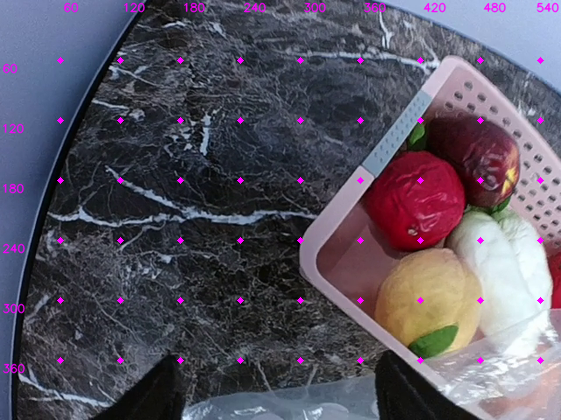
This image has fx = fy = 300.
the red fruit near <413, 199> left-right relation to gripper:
right
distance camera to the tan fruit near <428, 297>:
0.153 m
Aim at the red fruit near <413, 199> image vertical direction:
up
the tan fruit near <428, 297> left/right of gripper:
right
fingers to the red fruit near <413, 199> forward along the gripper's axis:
0.098 m
